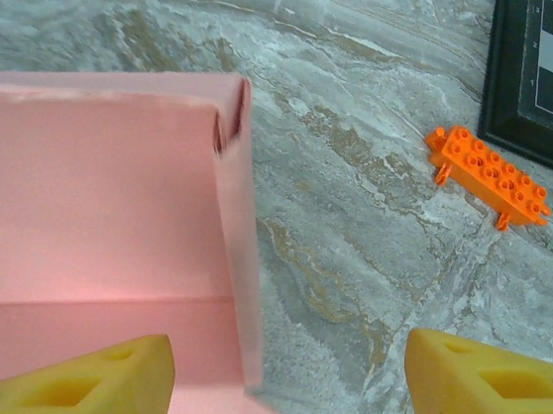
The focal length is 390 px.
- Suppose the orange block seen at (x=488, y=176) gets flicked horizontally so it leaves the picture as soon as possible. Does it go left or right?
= right
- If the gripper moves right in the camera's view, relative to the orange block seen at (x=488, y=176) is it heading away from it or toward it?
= toward it
